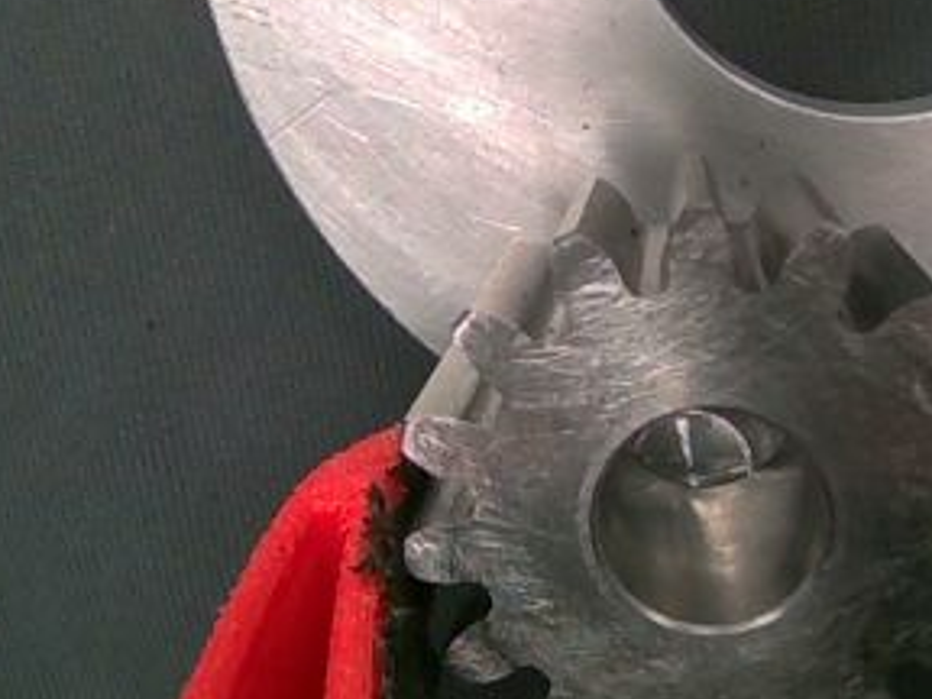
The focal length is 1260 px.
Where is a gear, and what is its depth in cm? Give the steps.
Pixel: (703, 512)
Edges: (500, 266), (889, 686)
Size in pixels = √((889 − 500)² + (686 − 266)²) = 572 px
Physical size ≈ 3.8 cm
Depth = focal length × physical size / size in pixels = 1260 × 3.8 / 572 = 8.4 cm
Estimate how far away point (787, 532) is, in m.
0.08
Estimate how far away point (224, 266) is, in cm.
13.6
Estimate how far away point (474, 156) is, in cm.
12.6
